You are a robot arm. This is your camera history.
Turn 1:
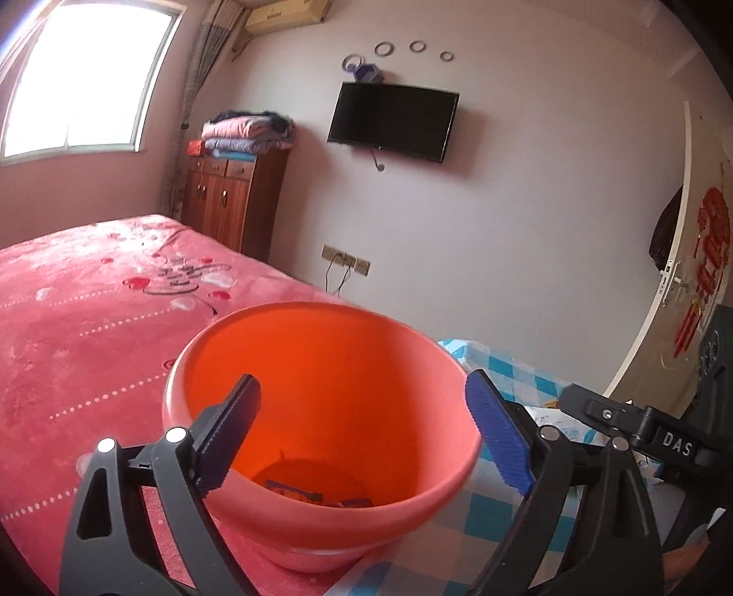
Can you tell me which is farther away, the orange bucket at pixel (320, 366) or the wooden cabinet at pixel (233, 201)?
The wooden cabinet

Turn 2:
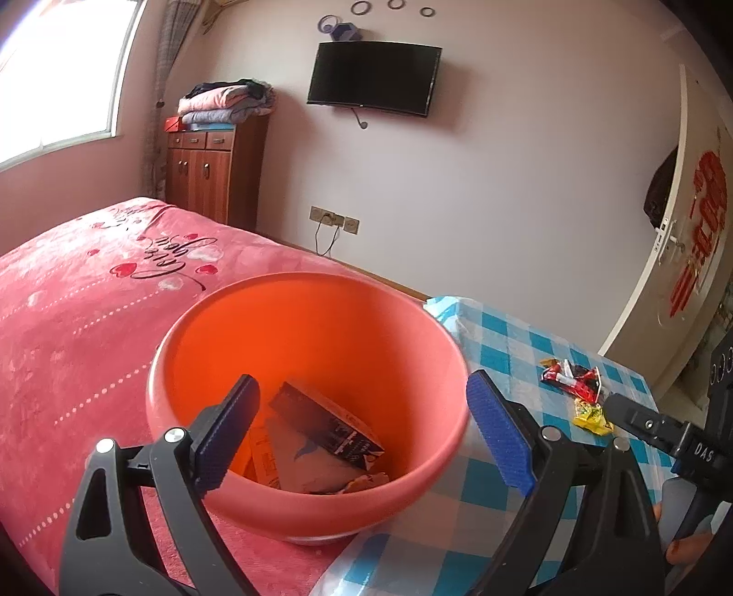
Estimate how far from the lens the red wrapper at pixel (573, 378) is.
0.34 m

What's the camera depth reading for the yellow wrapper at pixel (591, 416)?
0.29 m

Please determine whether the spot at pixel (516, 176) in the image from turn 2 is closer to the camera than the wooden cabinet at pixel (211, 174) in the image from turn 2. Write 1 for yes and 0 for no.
1

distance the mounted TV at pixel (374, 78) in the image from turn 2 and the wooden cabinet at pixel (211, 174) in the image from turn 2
1.20 m

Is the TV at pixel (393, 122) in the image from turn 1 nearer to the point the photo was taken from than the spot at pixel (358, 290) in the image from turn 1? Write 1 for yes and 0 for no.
1

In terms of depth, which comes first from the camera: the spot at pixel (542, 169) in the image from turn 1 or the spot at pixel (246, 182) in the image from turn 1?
The spot at pixel (542, 169) in the image from turn 1

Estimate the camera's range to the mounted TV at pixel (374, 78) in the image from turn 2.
1.14 m

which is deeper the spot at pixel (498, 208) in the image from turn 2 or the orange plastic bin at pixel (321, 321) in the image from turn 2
The spot at pixel (498, 208) in the image from turn 2

